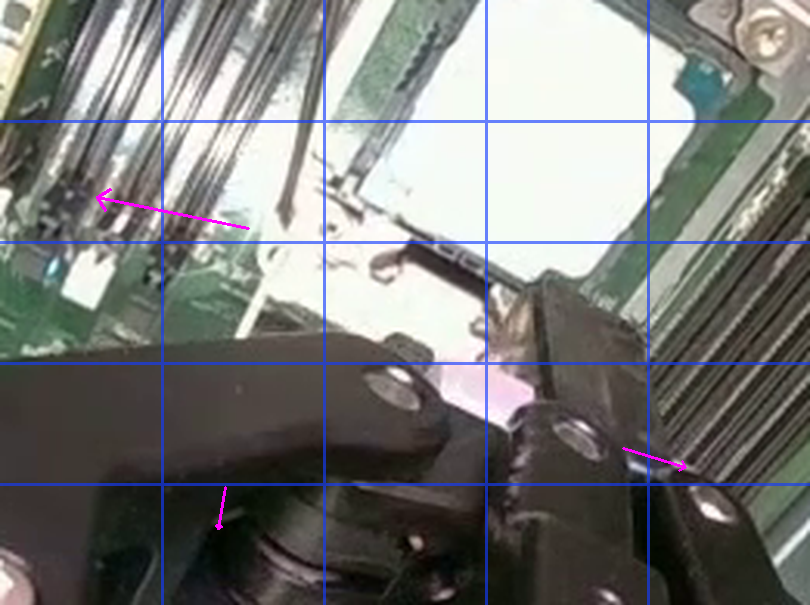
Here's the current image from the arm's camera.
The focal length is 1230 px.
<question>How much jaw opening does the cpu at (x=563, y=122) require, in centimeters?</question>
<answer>About 4.4 centimetres, judging by the image.</answer>
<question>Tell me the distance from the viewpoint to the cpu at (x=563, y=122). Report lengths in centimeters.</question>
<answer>Close to 21.6 centimetres.</answer>
